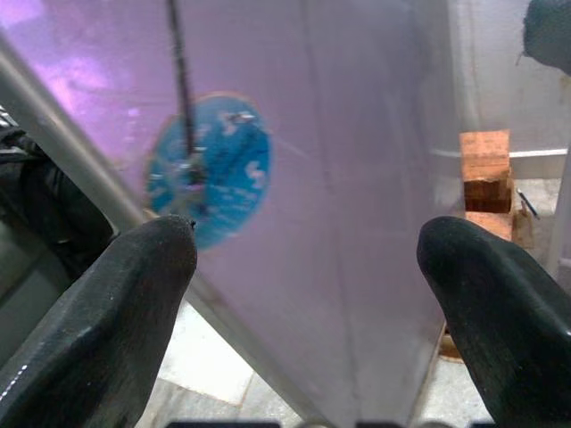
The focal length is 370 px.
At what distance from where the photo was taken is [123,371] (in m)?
0.066

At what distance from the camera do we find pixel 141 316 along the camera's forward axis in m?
0.070

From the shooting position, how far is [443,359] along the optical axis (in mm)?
765

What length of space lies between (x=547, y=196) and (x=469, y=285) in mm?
1058

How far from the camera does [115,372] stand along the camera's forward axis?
2.49 inches

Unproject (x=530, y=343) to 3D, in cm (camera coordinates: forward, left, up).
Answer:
(6.1, -4.2, -2.2)

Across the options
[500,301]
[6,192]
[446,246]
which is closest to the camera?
[500,301]

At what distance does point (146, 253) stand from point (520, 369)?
0.074 meters

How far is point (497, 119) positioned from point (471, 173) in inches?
7.44

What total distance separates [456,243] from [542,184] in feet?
3.534

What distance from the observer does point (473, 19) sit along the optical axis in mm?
796

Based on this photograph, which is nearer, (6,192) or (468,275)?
(468,275)

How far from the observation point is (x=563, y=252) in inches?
24.10

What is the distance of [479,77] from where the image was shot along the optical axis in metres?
0.854

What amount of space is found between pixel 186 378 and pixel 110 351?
3.308 ft

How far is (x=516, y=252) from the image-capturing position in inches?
2.93

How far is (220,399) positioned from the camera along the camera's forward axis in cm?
87.8

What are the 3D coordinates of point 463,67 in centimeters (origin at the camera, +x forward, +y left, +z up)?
(85.2, -42.4, 36.0)

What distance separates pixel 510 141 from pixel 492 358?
1025mm

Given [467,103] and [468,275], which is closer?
[468,275]

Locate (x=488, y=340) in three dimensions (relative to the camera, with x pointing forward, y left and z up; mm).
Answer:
(72, -41, -25)

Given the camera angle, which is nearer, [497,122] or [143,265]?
[143,265]

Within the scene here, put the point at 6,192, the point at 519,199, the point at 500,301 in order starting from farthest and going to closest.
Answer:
the point at 519,199 → the point at 6,192 → the point at 500,301
